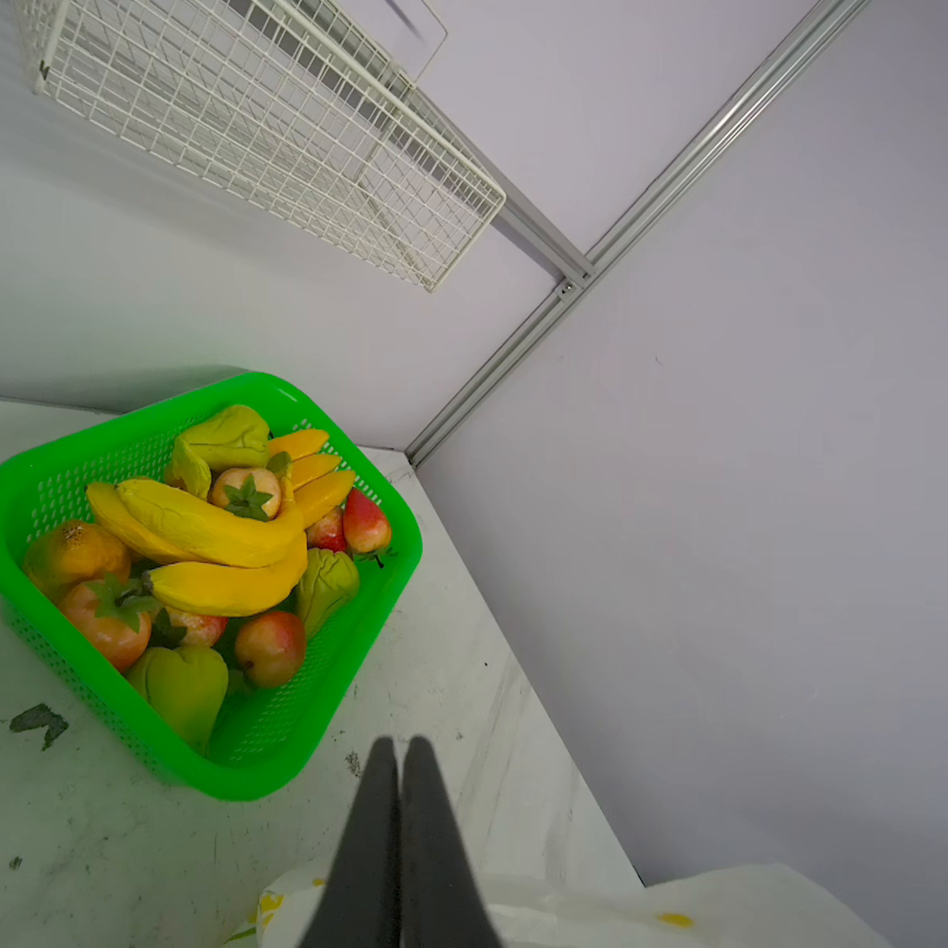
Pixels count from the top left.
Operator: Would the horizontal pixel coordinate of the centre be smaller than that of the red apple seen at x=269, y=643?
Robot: no
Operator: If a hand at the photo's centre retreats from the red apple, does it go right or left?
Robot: right
